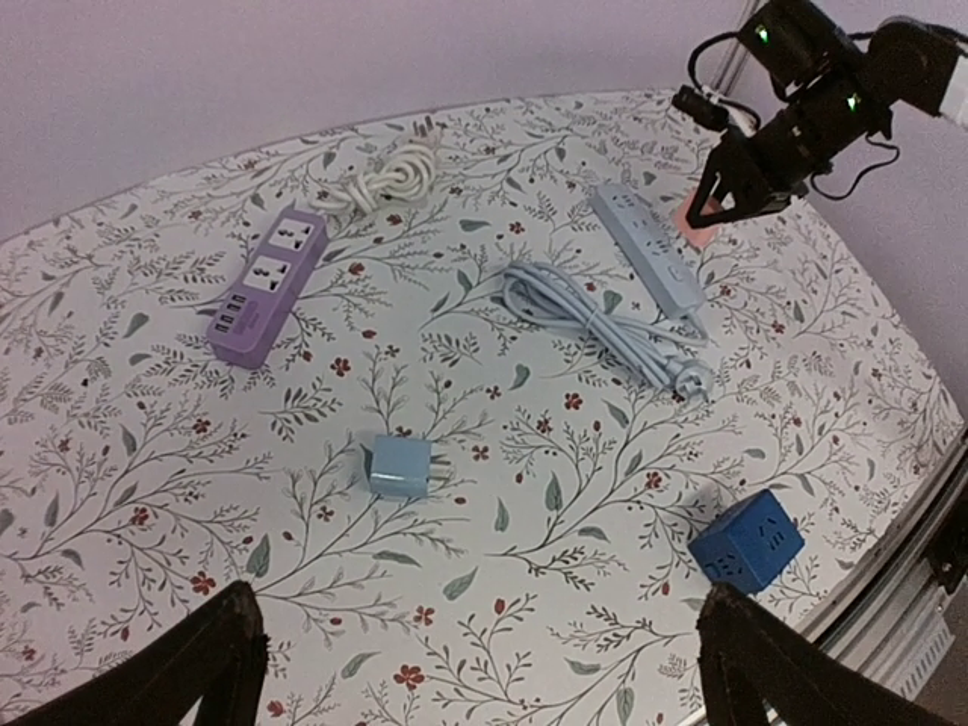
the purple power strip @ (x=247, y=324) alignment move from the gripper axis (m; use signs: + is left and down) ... 0.191, 0.056
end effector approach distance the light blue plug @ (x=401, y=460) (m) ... 0.233
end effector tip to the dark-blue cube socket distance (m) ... 0.312
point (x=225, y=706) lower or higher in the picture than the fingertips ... lower
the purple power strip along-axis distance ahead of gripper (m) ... 0.305
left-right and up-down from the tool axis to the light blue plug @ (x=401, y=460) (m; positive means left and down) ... 0.057, 0.132
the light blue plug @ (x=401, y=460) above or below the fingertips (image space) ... above
